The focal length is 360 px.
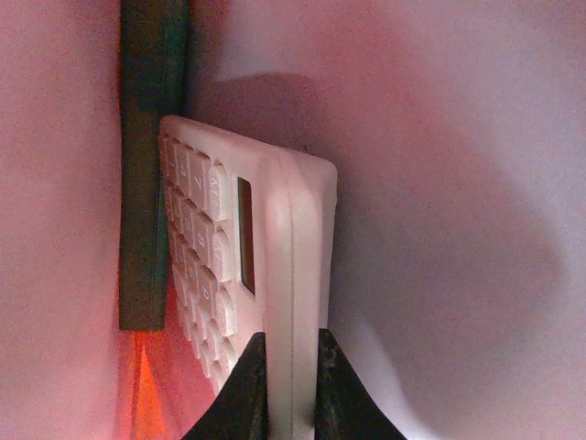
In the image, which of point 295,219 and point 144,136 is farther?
point 144,136

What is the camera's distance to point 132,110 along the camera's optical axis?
0.544ft

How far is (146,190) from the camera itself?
6.93 inches

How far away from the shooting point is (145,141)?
0.564 ft

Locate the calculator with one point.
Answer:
(247, 266)

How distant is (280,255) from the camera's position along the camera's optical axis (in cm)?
7.5

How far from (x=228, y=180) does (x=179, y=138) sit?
5.1 centimetres

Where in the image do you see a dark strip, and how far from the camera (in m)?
(151,165), 0.175 m

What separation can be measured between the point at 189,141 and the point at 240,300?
6.2cm

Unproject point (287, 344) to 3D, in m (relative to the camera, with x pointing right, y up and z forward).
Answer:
(-0.002, -0.027, 0.077)

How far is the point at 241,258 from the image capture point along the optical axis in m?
0.106

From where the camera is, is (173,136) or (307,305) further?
(173,136)

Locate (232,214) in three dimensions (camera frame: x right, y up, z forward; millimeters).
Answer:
(-18, 2, 106)

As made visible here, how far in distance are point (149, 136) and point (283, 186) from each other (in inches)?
4.82

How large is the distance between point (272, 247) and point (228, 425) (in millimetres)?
33

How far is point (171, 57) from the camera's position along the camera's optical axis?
0.158 meters

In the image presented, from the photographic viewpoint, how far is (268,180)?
0.078m

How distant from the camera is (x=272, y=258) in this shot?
7.5cm
